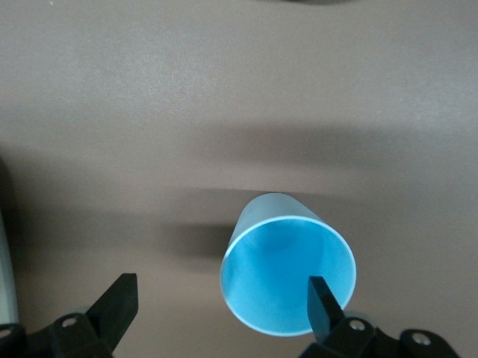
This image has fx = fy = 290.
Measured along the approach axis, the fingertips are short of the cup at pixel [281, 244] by 8.4 cm.
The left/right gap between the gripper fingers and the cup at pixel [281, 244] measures 4.4 cm to the right.
